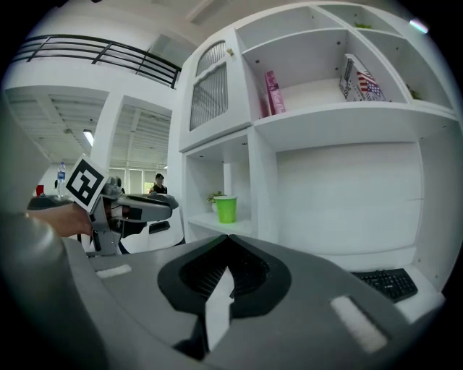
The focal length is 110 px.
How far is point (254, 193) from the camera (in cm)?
22.7
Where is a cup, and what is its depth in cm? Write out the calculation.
Position in the image: (226, 209)
Edges: (216, 209), (236, 209)
Size in pixels = 236 - 216 = 20 px
Physical size ≈ 5.7 cm
Distance from the camera = focal length * physical size / size in pixels = 110 * 5.7 / 20 = 31.4 cm
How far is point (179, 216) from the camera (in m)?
0.82
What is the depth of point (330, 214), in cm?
31.8
